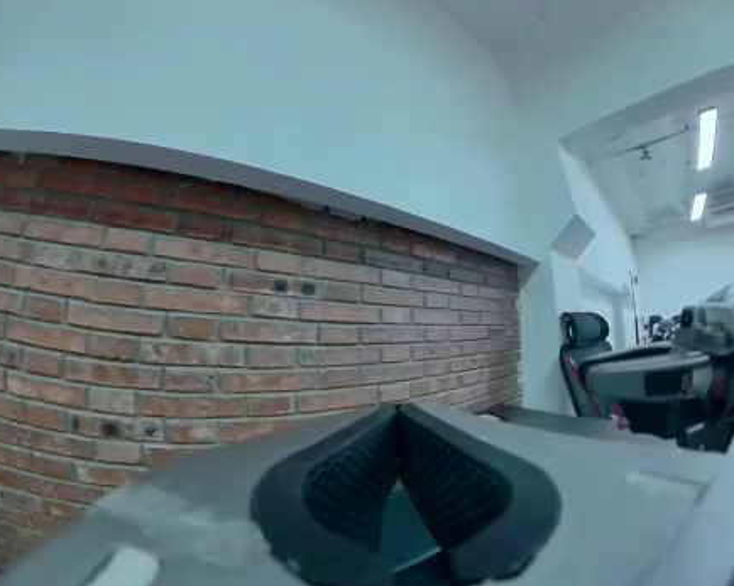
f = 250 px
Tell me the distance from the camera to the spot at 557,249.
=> 1.026 m.
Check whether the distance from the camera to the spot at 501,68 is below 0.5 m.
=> No.
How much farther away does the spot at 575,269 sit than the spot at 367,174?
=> 0.522 m.
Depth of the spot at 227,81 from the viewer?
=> 0.438 m.
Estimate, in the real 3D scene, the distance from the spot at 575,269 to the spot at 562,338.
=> 0.476 m.
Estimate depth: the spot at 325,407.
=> 0.626 m.
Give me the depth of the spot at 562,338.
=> 0.933 m.
